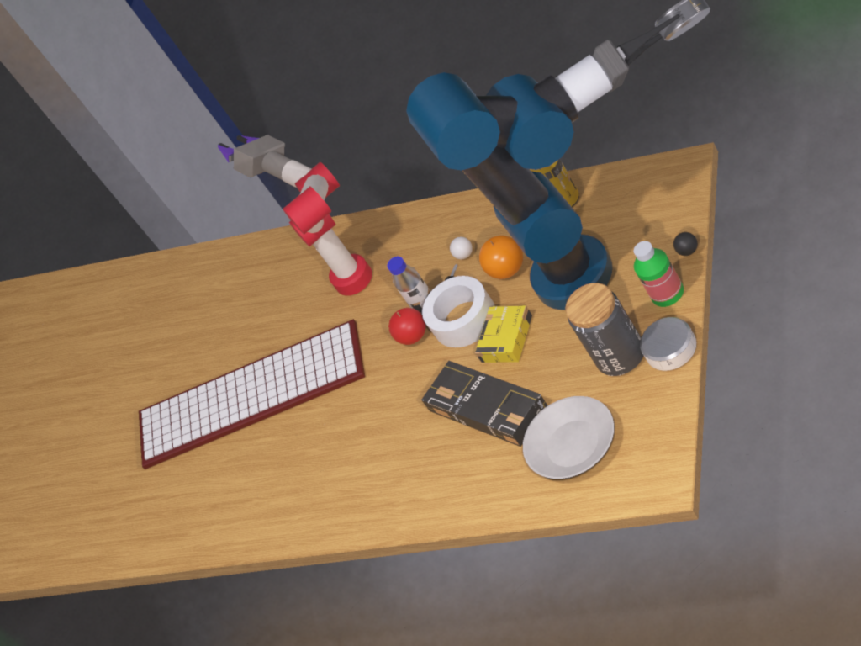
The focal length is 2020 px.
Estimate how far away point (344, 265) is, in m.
3.554
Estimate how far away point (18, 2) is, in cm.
389.3
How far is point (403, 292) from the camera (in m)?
3.437
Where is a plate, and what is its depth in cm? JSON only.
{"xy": [567, 436], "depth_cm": 319.6}
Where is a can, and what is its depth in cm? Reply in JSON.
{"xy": [685, 18], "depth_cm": 310.7}
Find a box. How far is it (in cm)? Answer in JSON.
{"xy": [504, 334], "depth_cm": 334.7}
